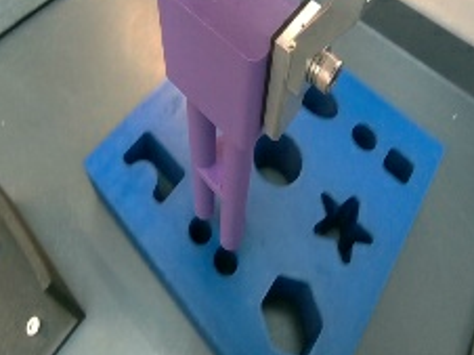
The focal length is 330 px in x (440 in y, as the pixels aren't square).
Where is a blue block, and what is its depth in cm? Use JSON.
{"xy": [286, 267], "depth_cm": 23.6}
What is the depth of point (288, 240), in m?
0.24
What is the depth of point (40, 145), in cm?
33.6
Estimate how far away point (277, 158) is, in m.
0.32
